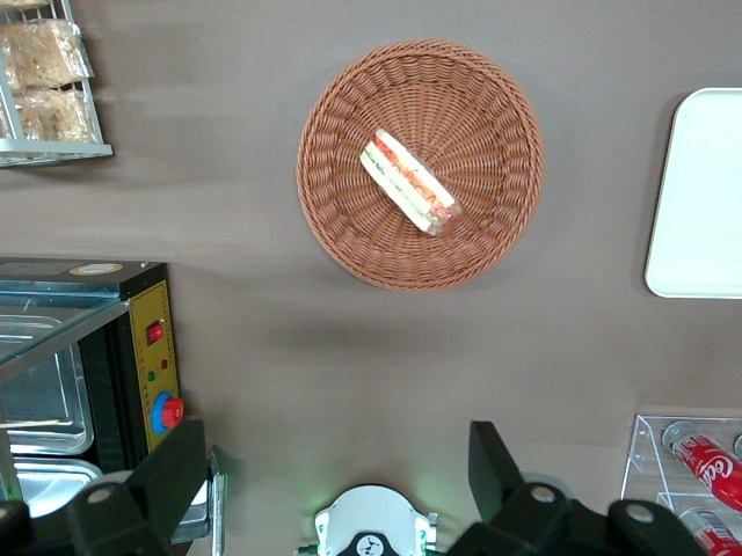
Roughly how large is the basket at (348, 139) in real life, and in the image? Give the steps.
Physical span: about 29.1 cm
Edge pixels: (420, 41), (420, 290)
Apparent span = 290 - 41 = 249 px
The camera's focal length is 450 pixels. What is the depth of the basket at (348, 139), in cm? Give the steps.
Depth = focal length * physical span / apparent span = 450 * 29.1 / 249 = 52.6 cm
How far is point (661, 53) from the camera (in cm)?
54.1
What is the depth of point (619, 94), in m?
0.555
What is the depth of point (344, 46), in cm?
55.5
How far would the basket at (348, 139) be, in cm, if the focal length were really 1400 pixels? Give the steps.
Depth = focal length * physical span / apparent span = 1400 * 29.1 / 249 = 163.6 cm
